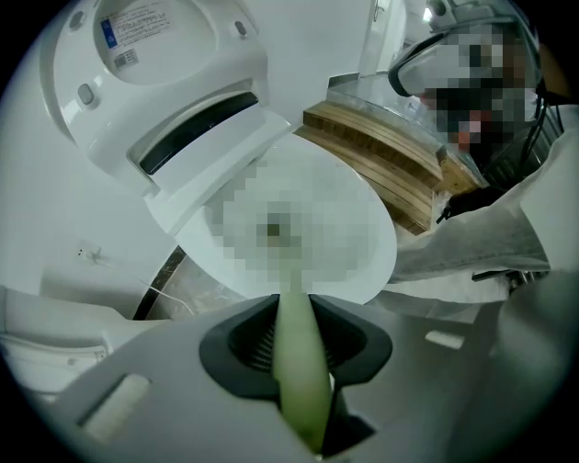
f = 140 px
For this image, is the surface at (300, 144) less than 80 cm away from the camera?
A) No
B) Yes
B
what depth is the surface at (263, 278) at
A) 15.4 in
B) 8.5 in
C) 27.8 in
B
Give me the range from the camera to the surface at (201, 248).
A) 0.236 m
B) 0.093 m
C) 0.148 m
A
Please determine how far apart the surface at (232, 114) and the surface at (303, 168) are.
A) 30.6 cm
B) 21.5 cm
B
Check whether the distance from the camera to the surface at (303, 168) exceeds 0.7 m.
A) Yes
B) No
B
